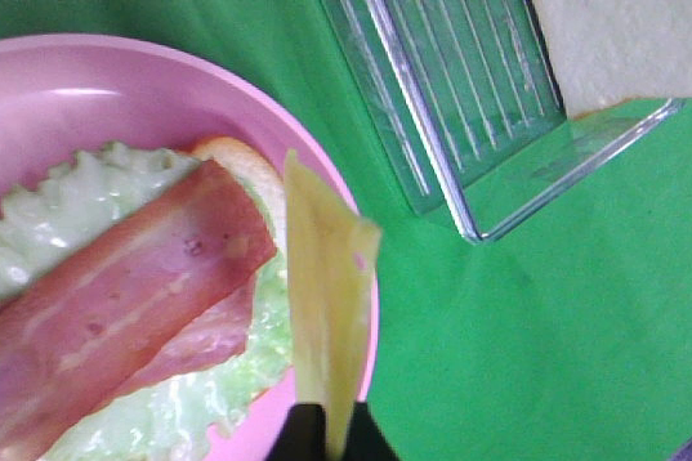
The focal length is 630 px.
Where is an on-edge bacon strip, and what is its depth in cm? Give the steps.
Location: (0, 392)
Endpoints: (48, 273), (124, 378)
Apparent span = sqrt((124 - 48)^2 + (378 - 273)^2) = 130 px
Actual span ≈ 4.2 cm
Distance from the camera = focal length * actual span / apparent span = 630 * 4.2 / 130 = 20.4 cm
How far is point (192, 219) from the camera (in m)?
0.220
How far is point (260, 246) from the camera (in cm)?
22.8
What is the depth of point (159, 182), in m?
0.217
